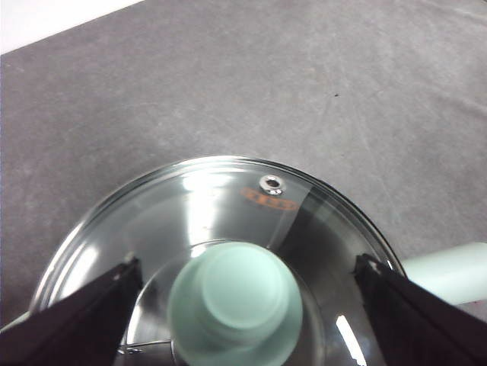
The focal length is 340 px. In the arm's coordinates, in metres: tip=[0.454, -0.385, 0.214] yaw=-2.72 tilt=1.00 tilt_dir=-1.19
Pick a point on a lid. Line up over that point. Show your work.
Lid: at (190, 206)
Spot straight below the gripper: (252, 266)
Offset right in the image: about -0.029 m
Offset up in the image: about 0.047 m
Image right, in the arm's axes = (cos(yaw), sin(yaw)) = (cos(-2.72), sin(-2.72)) = (-0.912, -0.409)
Image up, in the arm's axes = (-sin(yaw), cos(yaw)) = (0.409, -0.912)
Move = offset right * image right + offset up * image up = -0.029 * (-0.912, -0.409) + 0.047 * (0.409, -0.912) = (0.046, -0.031) m
Goal = tip + move = (0.454, -0.385) + (0.046, -0.031) = (0.500, -0.416) m
Length of the move = sqrt(0.046^2 + (-0.031)^2) = 0.055 m
Lined up before moving (within 0.02 m)? 0.055 >= 0.02, so no
